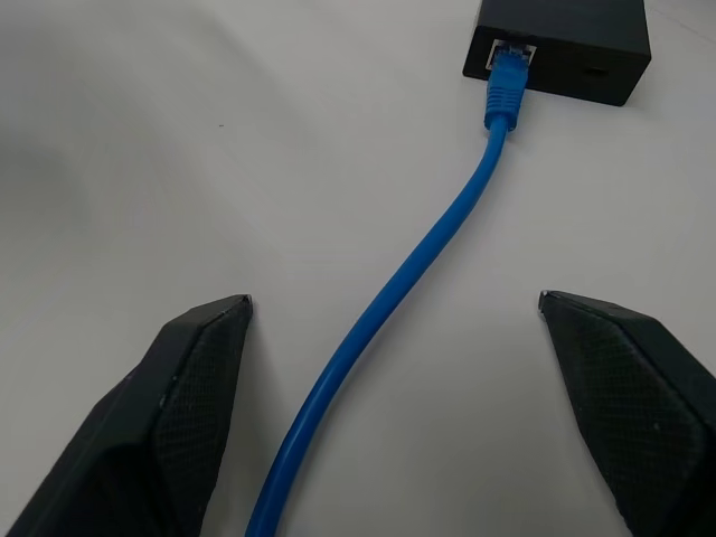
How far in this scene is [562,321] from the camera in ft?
0.288

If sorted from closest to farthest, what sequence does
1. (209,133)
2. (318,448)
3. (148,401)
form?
(148,401)
(318,448)
(209,133)

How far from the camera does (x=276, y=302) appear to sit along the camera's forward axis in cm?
10.1

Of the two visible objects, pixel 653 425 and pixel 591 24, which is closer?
pixel 653 425

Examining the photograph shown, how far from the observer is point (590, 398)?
80mm

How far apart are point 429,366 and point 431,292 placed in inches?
0.70

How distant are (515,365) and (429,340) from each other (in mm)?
19

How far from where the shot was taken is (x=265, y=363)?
0.094m

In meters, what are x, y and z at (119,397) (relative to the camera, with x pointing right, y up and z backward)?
(-0.032, -0.018, -0.061)

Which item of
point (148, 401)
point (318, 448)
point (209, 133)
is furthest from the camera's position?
point (209, 133)

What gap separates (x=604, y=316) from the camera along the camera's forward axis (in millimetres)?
77

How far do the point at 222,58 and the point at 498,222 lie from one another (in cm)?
11.4

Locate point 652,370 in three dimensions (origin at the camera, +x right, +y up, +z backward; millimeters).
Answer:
(45, -16, -64)

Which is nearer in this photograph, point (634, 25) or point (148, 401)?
point (148, 401)

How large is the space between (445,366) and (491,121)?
7.9 cm

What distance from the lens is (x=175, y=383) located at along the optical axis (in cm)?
6.3

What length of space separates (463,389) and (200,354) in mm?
54

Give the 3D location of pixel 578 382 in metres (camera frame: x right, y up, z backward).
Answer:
(0.043, -0.022, -0.083)

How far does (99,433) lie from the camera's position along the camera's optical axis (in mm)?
57

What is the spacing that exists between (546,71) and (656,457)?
0.125 m

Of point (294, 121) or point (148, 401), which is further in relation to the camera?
point (294, 121)

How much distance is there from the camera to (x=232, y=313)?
0.083m

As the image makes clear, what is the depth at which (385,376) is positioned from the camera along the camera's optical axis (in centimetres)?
9.3
